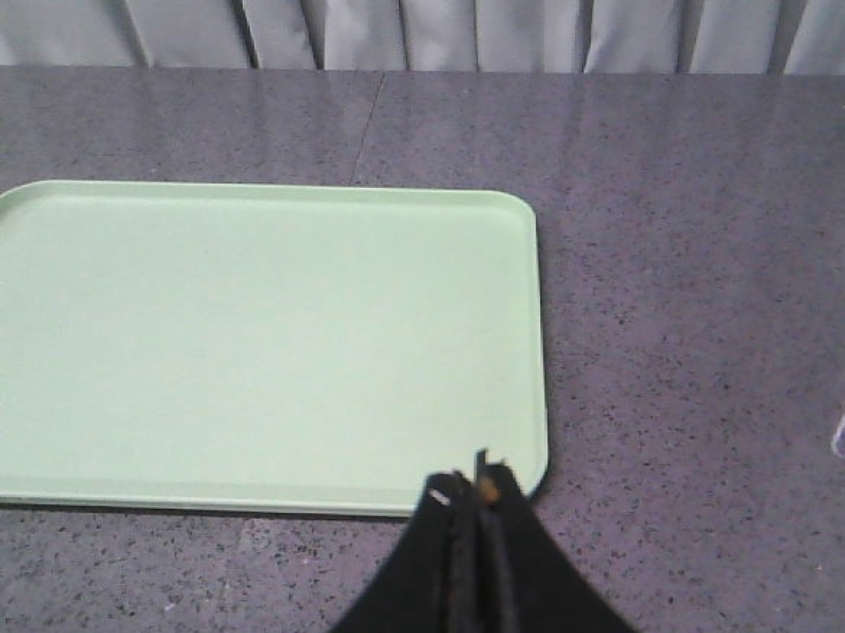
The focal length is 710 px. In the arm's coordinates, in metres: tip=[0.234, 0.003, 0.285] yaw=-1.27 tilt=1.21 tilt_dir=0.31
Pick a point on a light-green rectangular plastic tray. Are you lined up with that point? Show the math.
Light-green rectangular plastic tray: pixel (249, 347)
Where the gripper would land if it went straight down: below the picture
Offset right in the picture ≈ -0.128 m
Offset up in the picture ≈ 0.227 m
Picture right, in the arm's axes = (cos(yaw), sin(yaw)) = (cos(-1.27), sin(-1.27)) = (0.296, -0.955)
Picture up, in the arm's axes = (-sin(yaw), cos(yaw)) = (0.955, 0.296)
Move = offset right × picture right + offset up × picture up = -0.128 × (0.296, -0.955) + 0.227 × (0.955, 0.296) = (0.179, 0.189) m
Goal = tip + move = (0.234, 0.003) + (0.179, 0.189) = (0.413, 0.192) m
Distance to move = √(0.179² + 0.189²) = 0.260 m
Lined up (within 0.02 m)? 0.260 ≥ 0.02, so no
